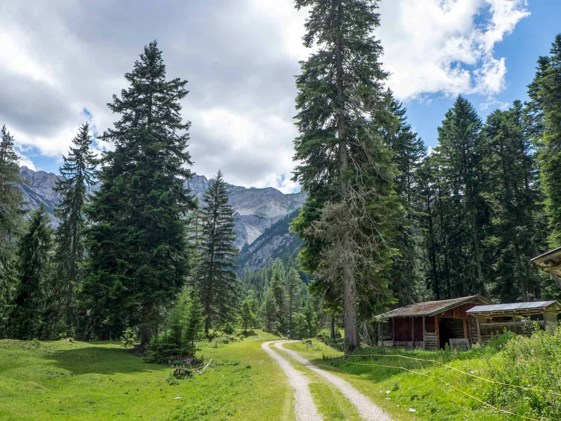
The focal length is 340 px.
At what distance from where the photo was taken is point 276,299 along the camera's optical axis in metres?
79.7

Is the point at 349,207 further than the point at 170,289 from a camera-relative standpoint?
No

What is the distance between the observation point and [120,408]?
11.7 meters

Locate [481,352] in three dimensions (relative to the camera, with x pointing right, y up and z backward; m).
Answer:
(7.60, -5.38, -12.90)

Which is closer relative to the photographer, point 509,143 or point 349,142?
point 349,142

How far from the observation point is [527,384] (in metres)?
7.81

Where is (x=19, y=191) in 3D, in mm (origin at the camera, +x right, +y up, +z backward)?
(-23985, 1704, -30327)

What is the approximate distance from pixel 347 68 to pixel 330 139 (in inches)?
245

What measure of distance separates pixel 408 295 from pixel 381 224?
18080 mm

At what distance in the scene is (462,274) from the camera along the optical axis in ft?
138

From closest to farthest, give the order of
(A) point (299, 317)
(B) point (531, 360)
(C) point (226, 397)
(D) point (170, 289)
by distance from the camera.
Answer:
(B) point (531, 360) → (C) point (226, 397) → (D) point (170, 289) → (A) point (299, 317)

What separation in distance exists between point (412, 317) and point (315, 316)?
154ft

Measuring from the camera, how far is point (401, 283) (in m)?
35.9

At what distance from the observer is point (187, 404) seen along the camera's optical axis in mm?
12119

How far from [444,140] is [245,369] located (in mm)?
39875

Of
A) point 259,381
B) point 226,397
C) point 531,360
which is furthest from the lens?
point 259,381

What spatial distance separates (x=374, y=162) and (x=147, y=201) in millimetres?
18403

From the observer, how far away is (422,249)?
46327 mm

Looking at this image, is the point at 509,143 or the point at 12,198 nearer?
the point at 12,198

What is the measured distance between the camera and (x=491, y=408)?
25.6ft

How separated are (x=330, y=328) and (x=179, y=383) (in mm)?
38361

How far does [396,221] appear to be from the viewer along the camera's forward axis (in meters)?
24.3

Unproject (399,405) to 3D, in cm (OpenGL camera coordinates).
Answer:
(350, -574, -999)
